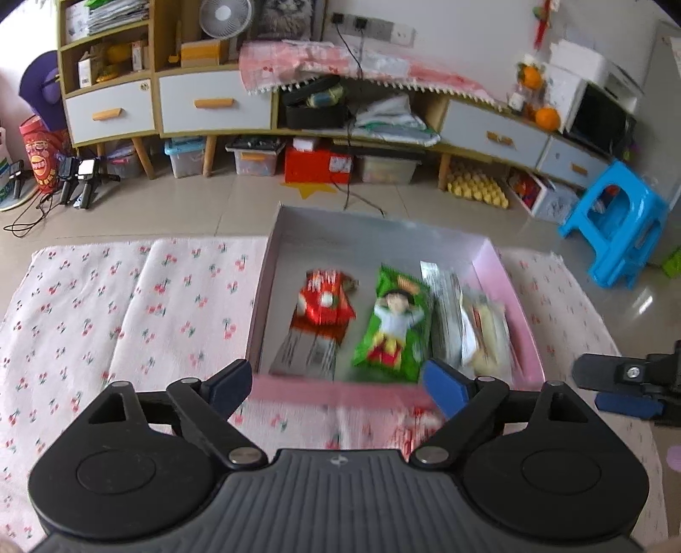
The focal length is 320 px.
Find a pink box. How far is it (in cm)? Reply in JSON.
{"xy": [308, 238], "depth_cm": 34.7}
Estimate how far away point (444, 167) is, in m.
1.082
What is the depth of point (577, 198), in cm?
109.7
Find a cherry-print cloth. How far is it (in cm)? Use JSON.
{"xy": [152, 314], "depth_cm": 26.1}
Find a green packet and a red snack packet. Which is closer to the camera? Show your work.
Green packet: at (396, 340), depth ≈ 22.8 cm
Red snack packet: at (322, 300), depth ≈ 26.2 cm
Compare the depths: 22.8 < 26.2
Closer to the camera: green packet
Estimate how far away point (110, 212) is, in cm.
84.2
